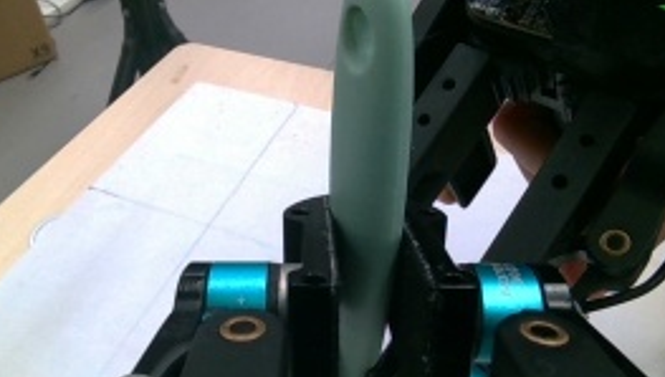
Please compare the spot at (178, 59) and the green knife at pixel (367, 168) and say which is nearer to the camera.
1) the green knife at pixel (367, 168) 2) the spot at (178, 59)
1)
Compare the depth of the spot at (79, 13) and the spot at (491, 342); which is closer to the camera?
1) the spot at (79, 13) 2) the spot at (491, 342)
2)
Camera-wise, the spot at (279, 256) or the spot at (236, 97), which is closer?
1) the spot at (236, 97) 2) the spot at (279, 256)
2)
Compare the depth of the spot at (592, 64) and the spot at (221, 228); which is closer to the camera?
1) the spot at (221, 228) 2) the spot at (592, 64)
2)
